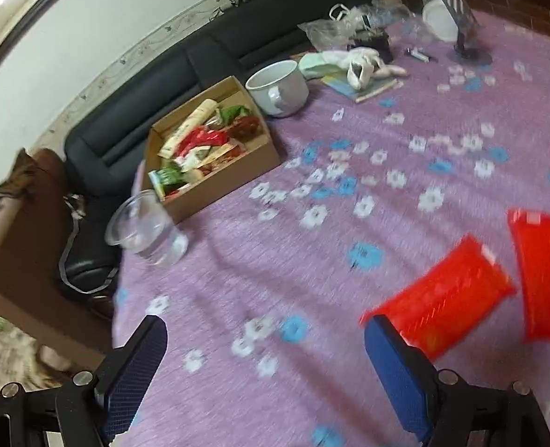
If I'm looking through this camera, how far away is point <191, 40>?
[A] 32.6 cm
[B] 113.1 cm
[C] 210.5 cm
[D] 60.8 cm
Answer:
[B]
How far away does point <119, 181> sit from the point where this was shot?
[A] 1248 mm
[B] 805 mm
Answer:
[A]
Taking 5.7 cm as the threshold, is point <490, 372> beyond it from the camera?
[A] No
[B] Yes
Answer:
[B]
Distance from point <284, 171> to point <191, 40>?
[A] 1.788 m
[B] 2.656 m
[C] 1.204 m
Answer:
[C]
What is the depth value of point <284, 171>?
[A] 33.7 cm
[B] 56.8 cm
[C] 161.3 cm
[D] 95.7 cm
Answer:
[A]
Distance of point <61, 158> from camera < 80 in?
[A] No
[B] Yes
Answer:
[B]
